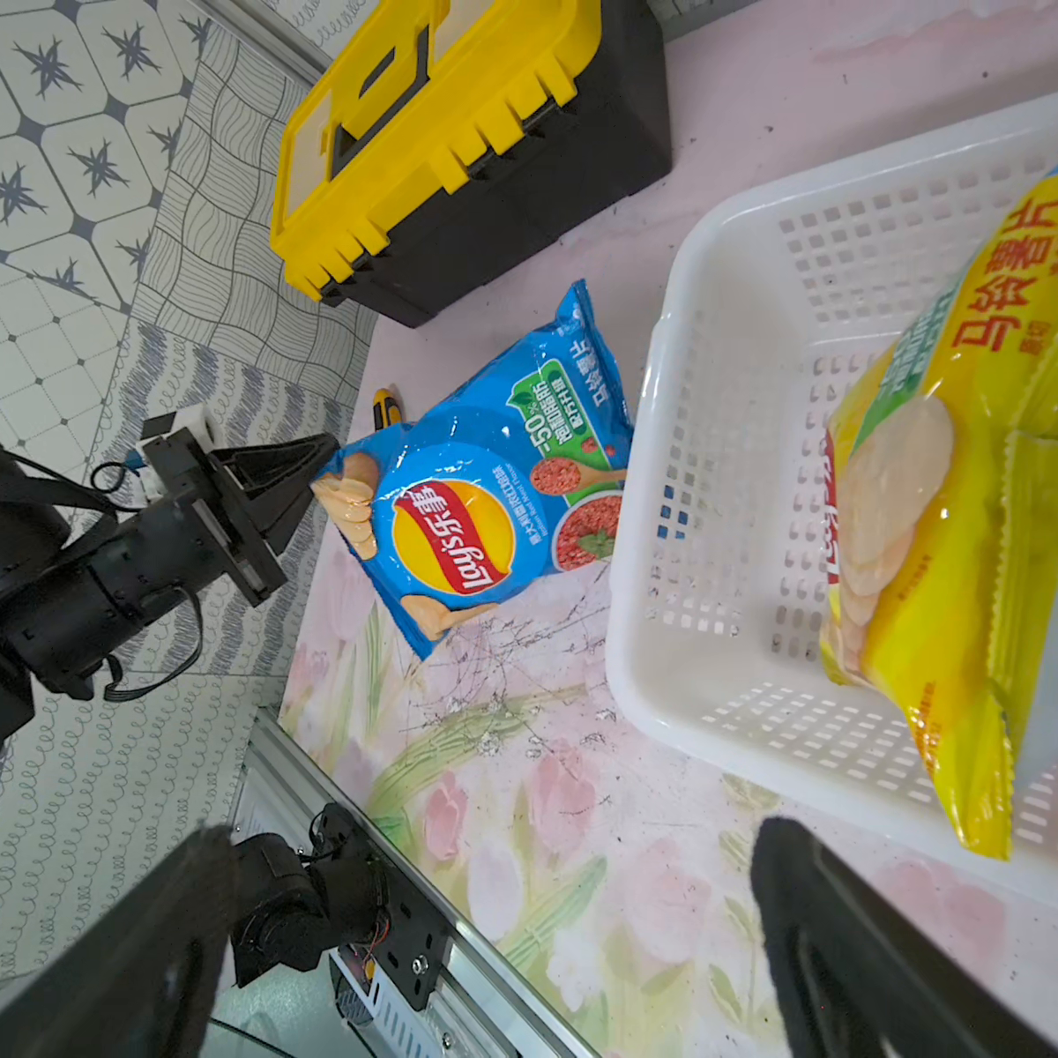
The physical length of the blue chip bag located at (x=469, y=501) comes to roughly twenty centimetres.
Edge to edge, the blue chip bag located at (x=469, y=501) spans thirteen centimetres.
From where the picture was taken, the toolbox located at (x=480, y=122) is about forty-one centimetres away.
The camera depth at the white basket is thirty-three centimetres.
